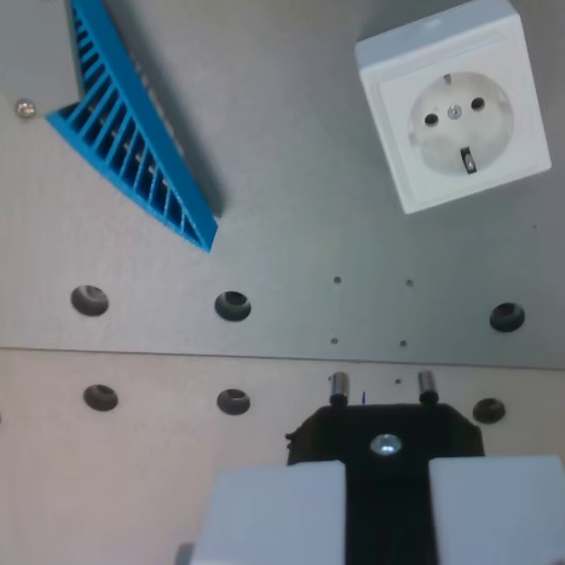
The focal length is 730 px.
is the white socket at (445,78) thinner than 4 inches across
Yes.
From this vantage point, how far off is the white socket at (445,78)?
271 millimetres.
